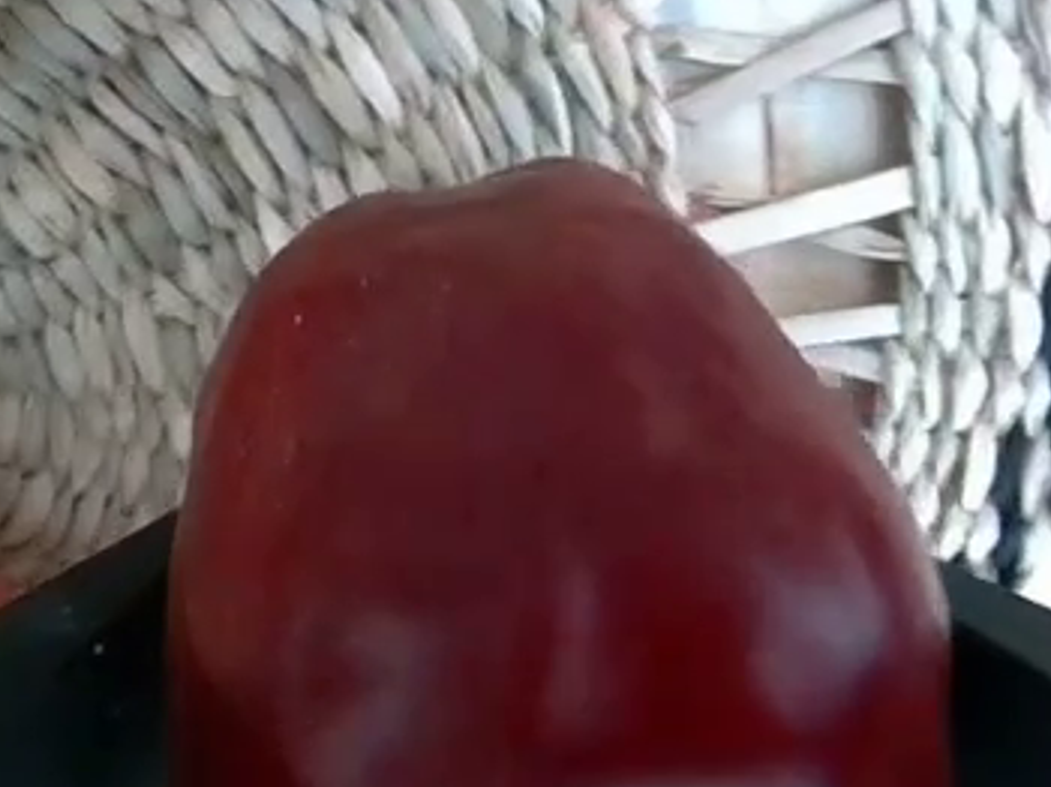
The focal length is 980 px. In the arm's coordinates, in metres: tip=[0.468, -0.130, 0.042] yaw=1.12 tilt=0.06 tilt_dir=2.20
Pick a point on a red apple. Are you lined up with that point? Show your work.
Red apple: pixel (560, 557)
Where the gripper would land: (513, 545)
Gap right in the image ≈ -0.002 m
Gap up in the image ≈ 0.020 m
Image right, in the arm's axes = (cos(yaw), sin(yaw)) = (cos(1.12), sin(1.12)) = (0.436, 0.900)
Image up, in the arm's axes = (-sin(yaw), cos(yaw)) = (-0.900, 0.436)
Move = gap right × image right + gap up × image up = -0.002 × (0.436, 0.900) + 0.020 × (-0.900, 0.436) = (-0.019, 0.007) m
New position = tip + move = (0.468, -0.130) + (-0.019, 0.007) = (0.449, -0.123) m
Distance to move = √((-0.019)² + 0.007²) = 0.02025 m
Lined up (within 0.02 m)? 0.02025 ≥ 0.02, so no
